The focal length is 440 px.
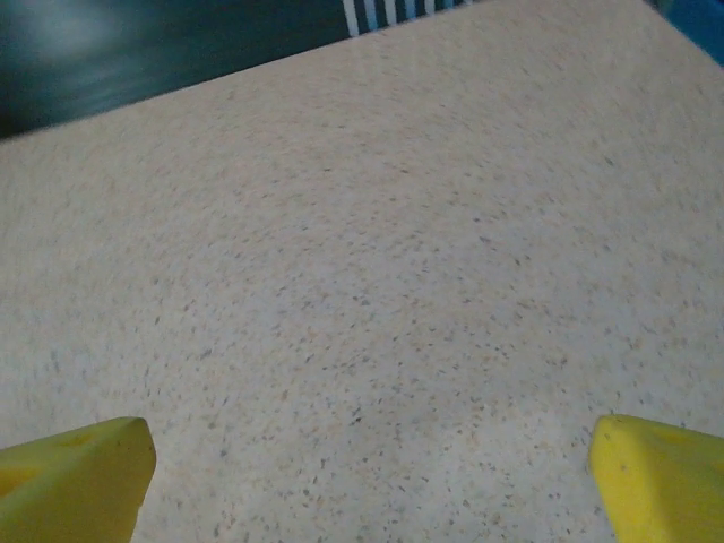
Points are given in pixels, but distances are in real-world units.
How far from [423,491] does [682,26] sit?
1.372 ft

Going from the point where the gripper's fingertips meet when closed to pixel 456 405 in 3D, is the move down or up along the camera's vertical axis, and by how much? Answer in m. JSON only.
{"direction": "down", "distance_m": 0.032}

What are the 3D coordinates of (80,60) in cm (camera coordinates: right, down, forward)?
(-25.0, -19.0, 38.7)

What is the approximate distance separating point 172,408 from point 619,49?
41.4 cm

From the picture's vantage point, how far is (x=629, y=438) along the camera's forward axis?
81 mm

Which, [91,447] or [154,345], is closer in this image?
[91,447]

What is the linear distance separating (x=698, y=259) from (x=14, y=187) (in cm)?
52.1

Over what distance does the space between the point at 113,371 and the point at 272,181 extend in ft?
0.553

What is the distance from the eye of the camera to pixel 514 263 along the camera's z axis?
265 millimetres

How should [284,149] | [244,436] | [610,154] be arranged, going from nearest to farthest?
[244,436], [610,154], [284,149]

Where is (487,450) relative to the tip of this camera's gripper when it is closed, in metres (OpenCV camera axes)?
(0.059, 0.051, 0.122)

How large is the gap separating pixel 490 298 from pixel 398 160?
12.8 cm

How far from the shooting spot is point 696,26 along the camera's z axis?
1.181 feet

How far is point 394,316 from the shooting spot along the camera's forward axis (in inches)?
10.25

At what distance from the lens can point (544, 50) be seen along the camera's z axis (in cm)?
36.1

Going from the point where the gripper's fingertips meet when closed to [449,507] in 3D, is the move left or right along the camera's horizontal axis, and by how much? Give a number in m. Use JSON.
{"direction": "right", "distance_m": 0.039}

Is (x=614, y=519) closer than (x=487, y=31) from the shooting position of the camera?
Yes

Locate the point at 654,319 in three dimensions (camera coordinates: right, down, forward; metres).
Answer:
(0.155, 0.023, 0.233)

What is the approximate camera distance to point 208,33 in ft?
1.284

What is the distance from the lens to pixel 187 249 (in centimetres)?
31.5

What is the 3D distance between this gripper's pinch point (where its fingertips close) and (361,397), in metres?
0.149

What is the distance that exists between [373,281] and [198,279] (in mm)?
120

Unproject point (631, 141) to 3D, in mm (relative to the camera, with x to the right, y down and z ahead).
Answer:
(182, -91, 297)

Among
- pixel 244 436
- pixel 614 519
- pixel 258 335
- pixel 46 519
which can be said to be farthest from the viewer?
pixel 258 335

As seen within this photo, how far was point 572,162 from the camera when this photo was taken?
11.68 inches

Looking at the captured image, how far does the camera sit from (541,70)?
34.9 centimetres

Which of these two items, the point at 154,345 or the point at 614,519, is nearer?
the point at 614,519
